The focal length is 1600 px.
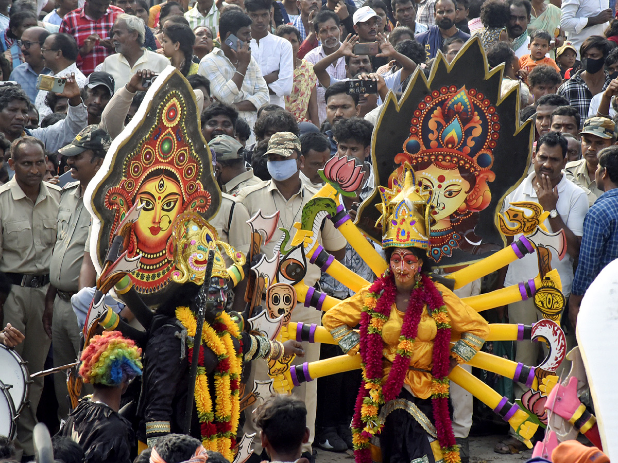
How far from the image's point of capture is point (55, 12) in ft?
68.4

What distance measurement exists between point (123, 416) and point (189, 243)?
1107 millimetres

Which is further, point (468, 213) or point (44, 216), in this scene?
point (44, 216)

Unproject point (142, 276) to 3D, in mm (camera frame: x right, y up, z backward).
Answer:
(-955, -259, -9180)

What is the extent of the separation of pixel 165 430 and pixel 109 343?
2.22 feet

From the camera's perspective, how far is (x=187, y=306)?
9.37 m

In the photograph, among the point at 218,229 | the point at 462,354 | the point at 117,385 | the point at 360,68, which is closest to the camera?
the point at 117,385

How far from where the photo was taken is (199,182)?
9977mm

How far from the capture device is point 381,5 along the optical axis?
72.3 feet

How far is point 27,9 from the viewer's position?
1994 centimetres

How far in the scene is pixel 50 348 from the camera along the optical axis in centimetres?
1362

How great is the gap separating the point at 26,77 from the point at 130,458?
973 centimetres

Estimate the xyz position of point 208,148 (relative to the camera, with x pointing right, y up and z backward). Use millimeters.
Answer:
(-634, 524, -10055)

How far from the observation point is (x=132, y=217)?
28.8 ft

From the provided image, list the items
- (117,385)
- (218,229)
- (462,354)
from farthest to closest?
1. (218,229)
2. (462,354)
3. (117,385)

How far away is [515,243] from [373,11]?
10325mm

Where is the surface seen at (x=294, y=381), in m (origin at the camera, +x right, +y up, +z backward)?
(-0.09, -0.97, -10.30)

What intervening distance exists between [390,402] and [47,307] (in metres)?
3.69

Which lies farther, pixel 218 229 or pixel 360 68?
pixel 360 68

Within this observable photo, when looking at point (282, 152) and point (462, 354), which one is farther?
point (282, 152)

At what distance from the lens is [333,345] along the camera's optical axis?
47.5ft

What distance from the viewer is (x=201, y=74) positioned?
55.1 ft

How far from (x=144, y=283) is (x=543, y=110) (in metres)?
7.66
